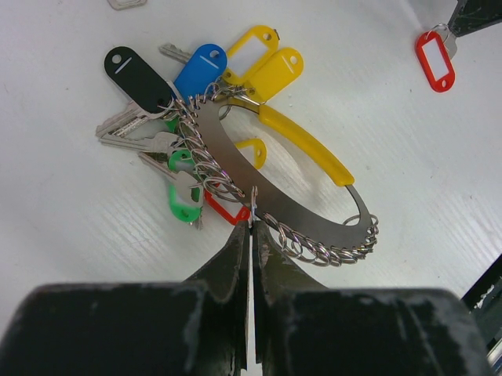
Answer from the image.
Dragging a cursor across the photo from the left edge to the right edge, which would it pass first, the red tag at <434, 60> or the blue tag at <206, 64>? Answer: the blue tag
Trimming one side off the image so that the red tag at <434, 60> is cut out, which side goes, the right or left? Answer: right
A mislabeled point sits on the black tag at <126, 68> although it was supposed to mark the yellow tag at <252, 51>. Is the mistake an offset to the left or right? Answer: left
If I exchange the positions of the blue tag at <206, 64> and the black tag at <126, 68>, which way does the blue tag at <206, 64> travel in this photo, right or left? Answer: left
